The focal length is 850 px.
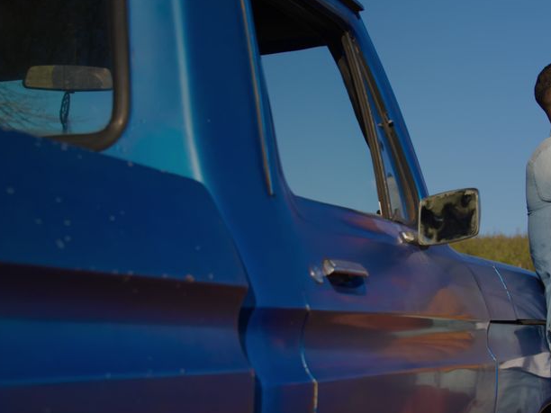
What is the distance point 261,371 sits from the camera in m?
1.41

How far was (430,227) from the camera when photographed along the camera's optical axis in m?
2.20

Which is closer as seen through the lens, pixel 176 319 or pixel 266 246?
pixel 176 319

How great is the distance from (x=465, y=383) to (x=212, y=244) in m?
1.16

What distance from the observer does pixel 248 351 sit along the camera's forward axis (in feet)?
4.61

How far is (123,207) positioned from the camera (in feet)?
3.92

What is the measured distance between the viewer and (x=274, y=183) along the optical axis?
1662 millimetres

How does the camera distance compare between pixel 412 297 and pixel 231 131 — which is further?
pixel 412 297

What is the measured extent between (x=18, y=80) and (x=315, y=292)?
0.66m

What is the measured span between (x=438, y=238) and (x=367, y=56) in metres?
0.65

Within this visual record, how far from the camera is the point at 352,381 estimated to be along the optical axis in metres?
1.64

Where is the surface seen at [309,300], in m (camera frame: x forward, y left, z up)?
(1.57, -0.06, -0.17)

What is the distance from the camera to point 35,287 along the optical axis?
104 centimetres

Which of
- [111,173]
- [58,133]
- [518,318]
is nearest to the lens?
[111,173]

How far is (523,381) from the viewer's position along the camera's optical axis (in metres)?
2.68

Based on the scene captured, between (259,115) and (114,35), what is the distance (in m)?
0.32

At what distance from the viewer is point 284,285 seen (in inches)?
59.9

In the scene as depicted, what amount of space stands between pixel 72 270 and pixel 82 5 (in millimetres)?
673

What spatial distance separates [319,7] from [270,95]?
13.2 inches

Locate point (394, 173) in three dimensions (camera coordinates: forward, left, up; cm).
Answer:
(258, -37, 10)

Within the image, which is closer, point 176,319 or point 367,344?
point 176,319

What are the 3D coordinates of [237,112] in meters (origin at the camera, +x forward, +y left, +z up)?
(1.62, 0.07, 0.18)

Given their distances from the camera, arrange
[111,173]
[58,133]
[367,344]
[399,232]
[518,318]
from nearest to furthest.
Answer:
[111,173]
[58,133]
[367,344]
[399,232]
[518,318]
